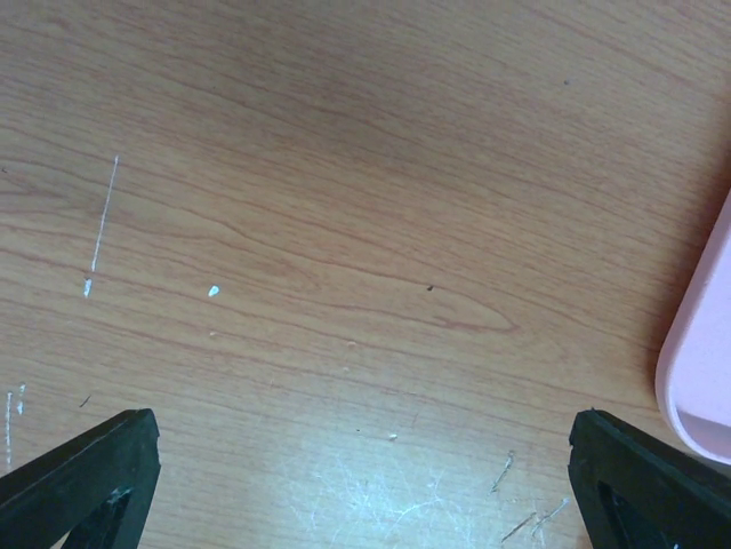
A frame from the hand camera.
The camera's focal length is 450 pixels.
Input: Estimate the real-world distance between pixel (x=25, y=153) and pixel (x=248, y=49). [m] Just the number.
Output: 0.076
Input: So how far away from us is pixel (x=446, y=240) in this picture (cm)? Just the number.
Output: 15.7
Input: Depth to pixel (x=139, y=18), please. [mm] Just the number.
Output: 135
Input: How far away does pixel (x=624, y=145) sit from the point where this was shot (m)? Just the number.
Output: 0.160
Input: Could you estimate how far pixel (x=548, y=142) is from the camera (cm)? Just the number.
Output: 15.6
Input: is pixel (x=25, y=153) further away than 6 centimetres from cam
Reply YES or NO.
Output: YES
